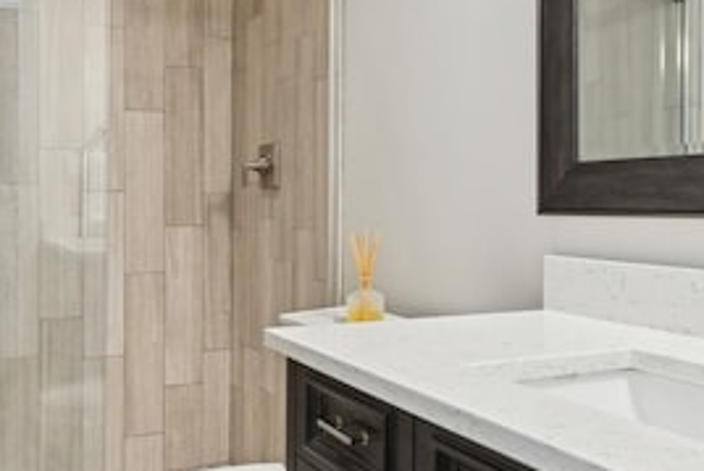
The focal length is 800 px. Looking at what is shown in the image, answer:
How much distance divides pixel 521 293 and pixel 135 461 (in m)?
1.87

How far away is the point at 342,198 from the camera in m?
2.43

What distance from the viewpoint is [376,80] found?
2.24m

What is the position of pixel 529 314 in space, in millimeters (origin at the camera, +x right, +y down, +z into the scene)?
(326, 145, 1521)

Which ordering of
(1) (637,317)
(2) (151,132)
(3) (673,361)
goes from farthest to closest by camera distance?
(2) (151,132) → (1) (637,317) → (3) (673,361)

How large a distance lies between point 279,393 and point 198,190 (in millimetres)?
863

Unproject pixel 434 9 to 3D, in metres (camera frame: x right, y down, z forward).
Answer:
(0.20, -0.56, 1.98)

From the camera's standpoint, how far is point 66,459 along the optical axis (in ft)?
6.83

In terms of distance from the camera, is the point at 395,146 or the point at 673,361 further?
the point at 395,146

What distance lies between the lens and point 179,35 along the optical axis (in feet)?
9.95

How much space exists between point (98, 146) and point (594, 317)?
1340 millimetres

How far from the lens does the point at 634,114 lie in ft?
4.80

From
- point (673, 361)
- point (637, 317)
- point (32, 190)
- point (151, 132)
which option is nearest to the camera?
point (673, 361)

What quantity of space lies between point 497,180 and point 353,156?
68 centimetres

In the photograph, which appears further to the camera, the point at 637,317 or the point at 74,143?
the point at 74,143

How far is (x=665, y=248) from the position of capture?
1.41 m

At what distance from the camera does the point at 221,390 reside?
124 inches

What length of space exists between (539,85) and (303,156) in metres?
1.11

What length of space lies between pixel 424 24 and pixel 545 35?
474 mm

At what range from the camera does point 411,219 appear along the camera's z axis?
2088 mm

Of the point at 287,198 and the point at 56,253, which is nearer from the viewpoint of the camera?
the point at 56,253

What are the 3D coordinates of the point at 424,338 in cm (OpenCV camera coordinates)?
(11, 16, 125)

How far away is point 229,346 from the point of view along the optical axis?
314 cm
